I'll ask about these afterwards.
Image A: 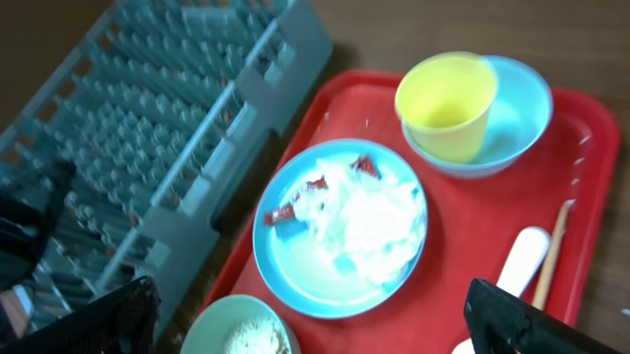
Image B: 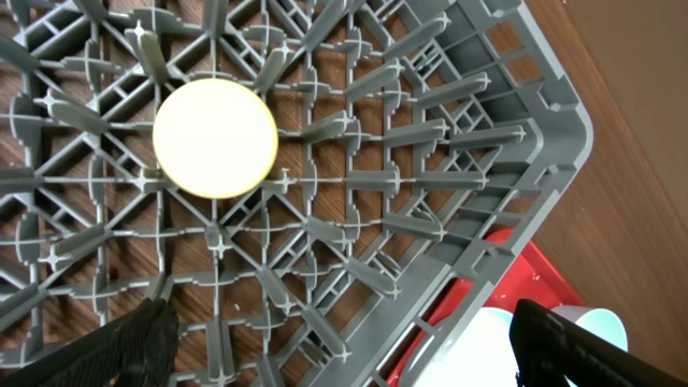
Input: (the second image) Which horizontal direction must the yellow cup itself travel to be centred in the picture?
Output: Right
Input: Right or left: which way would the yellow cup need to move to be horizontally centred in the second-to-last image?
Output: Left
